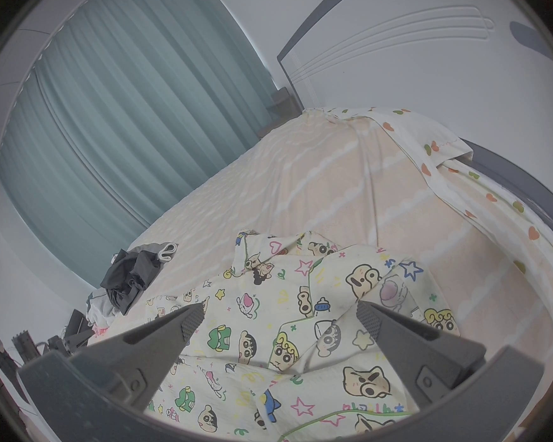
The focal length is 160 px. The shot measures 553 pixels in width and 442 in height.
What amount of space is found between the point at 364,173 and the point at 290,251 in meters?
0.171

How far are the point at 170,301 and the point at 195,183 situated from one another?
50.38 inches

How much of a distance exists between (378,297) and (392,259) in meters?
0.048

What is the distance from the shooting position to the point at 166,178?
4.192ft

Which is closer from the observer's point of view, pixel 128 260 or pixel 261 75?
pixel 128 260

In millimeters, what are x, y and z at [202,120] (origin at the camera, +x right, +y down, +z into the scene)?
(-604, -825, 1150)

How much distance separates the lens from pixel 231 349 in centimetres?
21.1

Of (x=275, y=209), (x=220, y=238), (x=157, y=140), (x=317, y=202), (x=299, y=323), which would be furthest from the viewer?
(x=157, y=140)

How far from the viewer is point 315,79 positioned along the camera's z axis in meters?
0.632

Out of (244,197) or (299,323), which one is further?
(244,197)

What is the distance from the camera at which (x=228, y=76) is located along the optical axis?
1.046 metres

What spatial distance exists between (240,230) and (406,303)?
0.356 metres

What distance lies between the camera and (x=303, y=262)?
0.734ft

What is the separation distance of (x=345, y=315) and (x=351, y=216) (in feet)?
0.450

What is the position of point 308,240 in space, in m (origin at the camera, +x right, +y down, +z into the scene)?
(0.047, 0.028, 0.235)

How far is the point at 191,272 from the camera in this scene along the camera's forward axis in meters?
0.420

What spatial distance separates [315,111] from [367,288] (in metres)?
0.625

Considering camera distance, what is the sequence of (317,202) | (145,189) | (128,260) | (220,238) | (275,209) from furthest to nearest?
(145,189) → (128,260) → (220,238) → (275,209) → (317,202)

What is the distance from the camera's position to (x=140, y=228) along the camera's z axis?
1.371 m

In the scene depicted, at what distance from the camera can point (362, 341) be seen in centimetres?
13.7

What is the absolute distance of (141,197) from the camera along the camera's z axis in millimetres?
1263

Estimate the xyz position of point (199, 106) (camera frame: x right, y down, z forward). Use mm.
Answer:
(-618, -927, 1083)
